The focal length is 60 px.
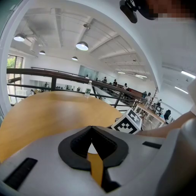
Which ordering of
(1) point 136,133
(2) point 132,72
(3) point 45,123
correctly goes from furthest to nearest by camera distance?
1. (2) point 132,72
2. (3) point 45,123
3. (1) point 136,133

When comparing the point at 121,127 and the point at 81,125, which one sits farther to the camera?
the point at 81,125

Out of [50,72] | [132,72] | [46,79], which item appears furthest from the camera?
[132,72]

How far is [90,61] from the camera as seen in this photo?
5808 millimetres

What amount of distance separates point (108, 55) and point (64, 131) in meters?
6.237

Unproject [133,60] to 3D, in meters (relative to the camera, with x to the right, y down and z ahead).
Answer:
(2.382, -2.414, 3.100)

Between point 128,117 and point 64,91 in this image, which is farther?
point 64,91

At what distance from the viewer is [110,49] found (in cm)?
390.3

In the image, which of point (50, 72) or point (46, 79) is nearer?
point (50, 72)

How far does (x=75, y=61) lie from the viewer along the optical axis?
512.5cm

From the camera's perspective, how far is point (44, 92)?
1.579ft

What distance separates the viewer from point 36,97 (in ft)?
1.167

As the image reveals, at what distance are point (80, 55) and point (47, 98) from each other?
654.8cm

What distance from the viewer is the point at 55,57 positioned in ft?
13.321

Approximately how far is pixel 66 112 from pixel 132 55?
5202mm

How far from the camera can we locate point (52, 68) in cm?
434.5

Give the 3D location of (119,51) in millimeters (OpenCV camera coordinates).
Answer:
(1810, -3573, 3713)

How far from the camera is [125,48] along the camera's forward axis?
2854 millimetres

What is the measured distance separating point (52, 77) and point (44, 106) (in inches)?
18.34

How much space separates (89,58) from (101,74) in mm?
2413

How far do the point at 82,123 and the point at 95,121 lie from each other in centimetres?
10.4

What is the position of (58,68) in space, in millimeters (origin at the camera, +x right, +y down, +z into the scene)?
(-3929, -2997, 4628)

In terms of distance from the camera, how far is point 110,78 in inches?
293.03
